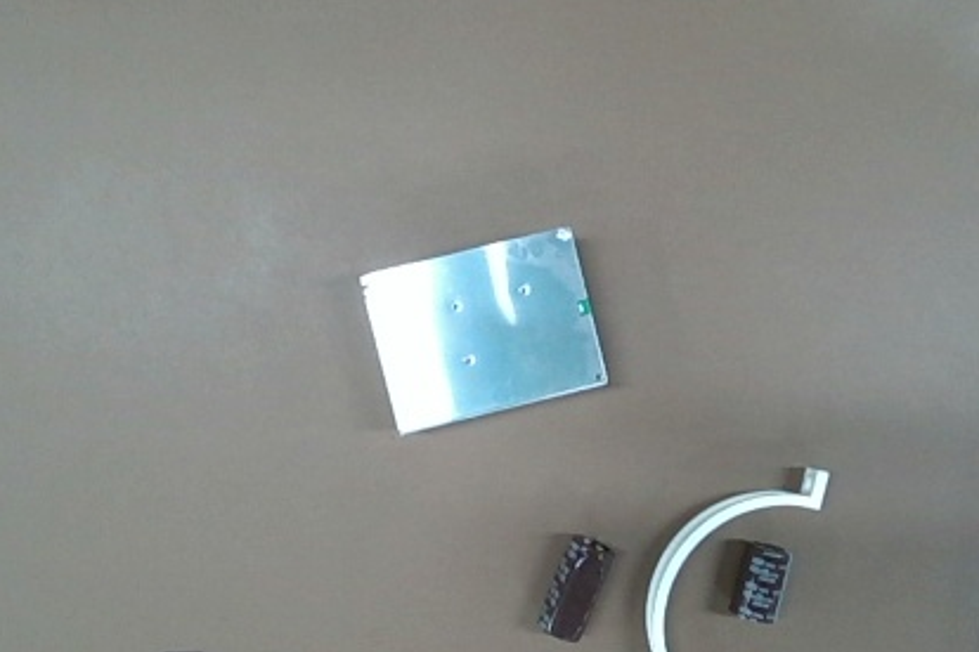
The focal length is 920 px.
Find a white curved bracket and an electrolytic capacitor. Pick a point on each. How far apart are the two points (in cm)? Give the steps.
White curved bracket: at (656, 613), depth ~ 57.6 cm
Electrolytic capacitor: at (757, 582), depth ~ 57.4 cm
Difference across the image ~ 6.7 cm
Depth difference = 57.6 - 57.4 = 0.2 cm
Straight-line distance = sqrt(difference across the image**2 + depth difference**2) = sqrt(6.7**2 + 0.2**2) = 6.7 cm
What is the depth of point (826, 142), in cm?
60.0
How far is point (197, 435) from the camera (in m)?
0.58
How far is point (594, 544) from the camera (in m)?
0.57
